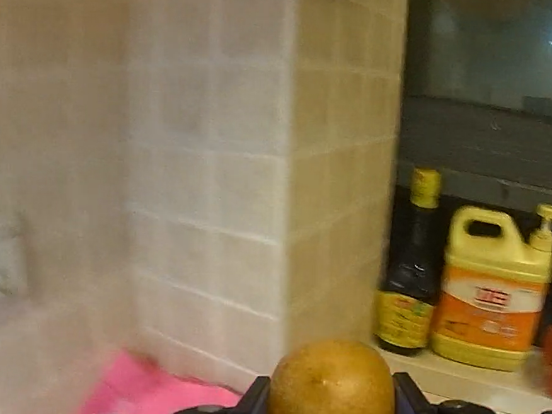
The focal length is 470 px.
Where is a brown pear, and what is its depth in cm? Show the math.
Position in the image: (331, 402)
Edges: (266, 401), (394, 408)
Apparent size = √((394 - 266)² + (408 - 401)²) = 128 px
Actual size ≈ 3.7 cm
Depth = focal length · actual size / apparent size = 470 · 3.7 / 128 = 13.6 cm
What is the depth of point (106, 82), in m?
0.394
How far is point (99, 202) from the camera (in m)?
0.429
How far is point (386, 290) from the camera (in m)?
0.657
